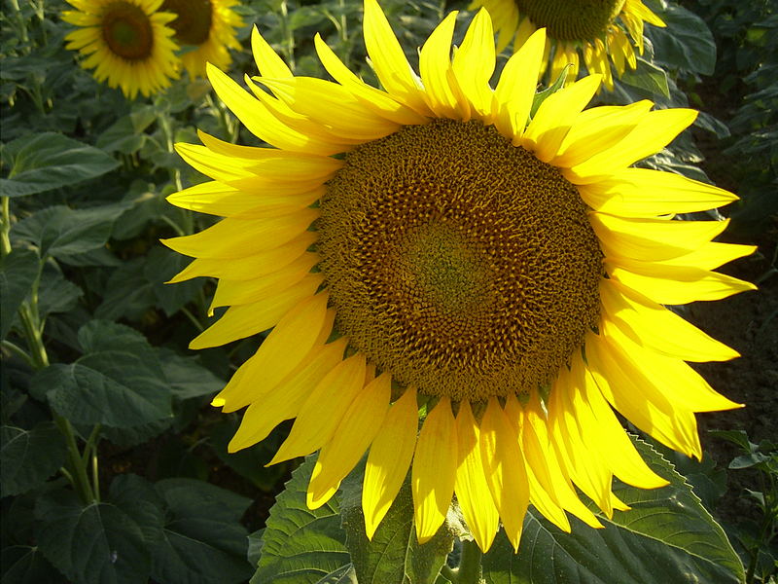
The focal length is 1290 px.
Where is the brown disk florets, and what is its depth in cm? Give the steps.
Location: (459, 260)
Endpoints: (346, 164), (570, 353)
Size in pixels = √((570 − 346)² + (353 − 164)²) = 293 px
True size ≈ 16.9 cm
Depth = focal length × true size / size in pixels = 1290 × 16.9 / 293 = 74.4 cm
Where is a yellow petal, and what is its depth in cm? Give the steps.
Location: (652, 194)
Endpoints: (580, 192), (735, 198)
Size in pixels = √((735 − 580)² + (198 − 192)²) = 155 px
True size ≈ 8.1 cm
Depth = focal length × true size / size in pixels = 1290 × 8.1 / 155 = 67.4 cm
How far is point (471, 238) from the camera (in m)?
0.73
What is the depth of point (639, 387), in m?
0.71
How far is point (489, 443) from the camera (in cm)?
76.1
